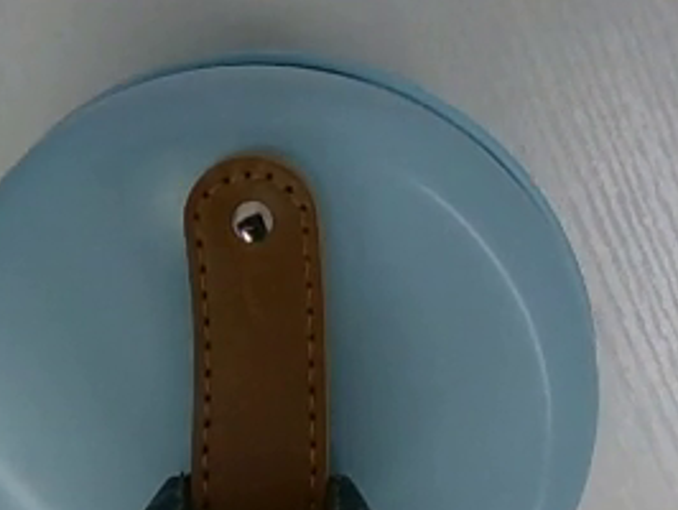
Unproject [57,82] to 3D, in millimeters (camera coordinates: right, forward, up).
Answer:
(-58, 207, 35)

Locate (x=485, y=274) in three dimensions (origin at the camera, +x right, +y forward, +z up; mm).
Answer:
(22, 154, -3)

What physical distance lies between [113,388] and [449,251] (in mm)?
57

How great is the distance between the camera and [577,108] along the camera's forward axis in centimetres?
20.1

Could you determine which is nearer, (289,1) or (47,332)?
(47,332)

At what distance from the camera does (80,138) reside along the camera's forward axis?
0.150 meters

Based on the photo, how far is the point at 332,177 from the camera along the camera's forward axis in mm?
150

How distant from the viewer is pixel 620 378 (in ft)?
0.675

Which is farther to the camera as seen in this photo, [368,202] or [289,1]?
[289,1]

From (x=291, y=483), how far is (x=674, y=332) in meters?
0.097

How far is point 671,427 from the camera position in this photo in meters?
0.207

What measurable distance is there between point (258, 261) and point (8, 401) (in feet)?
0.158

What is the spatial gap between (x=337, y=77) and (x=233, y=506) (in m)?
0.064

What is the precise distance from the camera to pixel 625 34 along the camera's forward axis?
0.198 meters

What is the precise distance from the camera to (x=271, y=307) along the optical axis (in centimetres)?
14.5

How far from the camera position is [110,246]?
152 millimetres

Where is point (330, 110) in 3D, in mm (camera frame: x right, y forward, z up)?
(-2, 149, 21)

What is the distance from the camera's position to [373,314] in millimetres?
155

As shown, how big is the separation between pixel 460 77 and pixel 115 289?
85 mm

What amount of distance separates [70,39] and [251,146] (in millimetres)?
76

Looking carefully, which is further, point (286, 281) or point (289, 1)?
point (289, 1)
